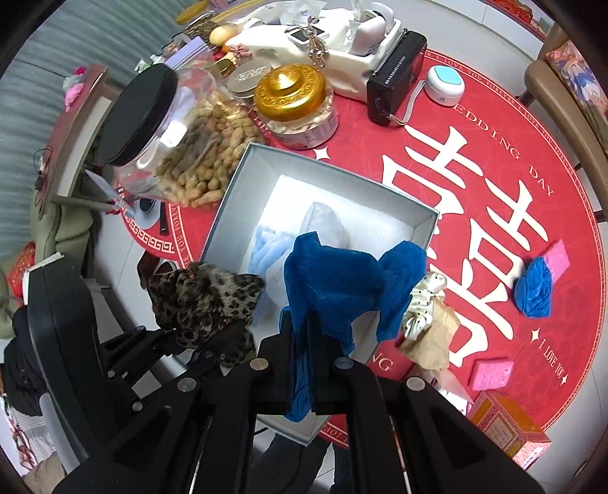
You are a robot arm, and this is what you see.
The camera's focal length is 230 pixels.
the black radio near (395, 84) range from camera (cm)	19.4
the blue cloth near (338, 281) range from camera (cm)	11.0
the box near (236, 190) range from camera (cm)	24.3
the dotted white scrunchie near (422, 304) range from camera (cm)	21.9
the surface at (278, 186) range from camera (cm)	31.8
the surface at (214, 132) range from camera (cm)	22.2
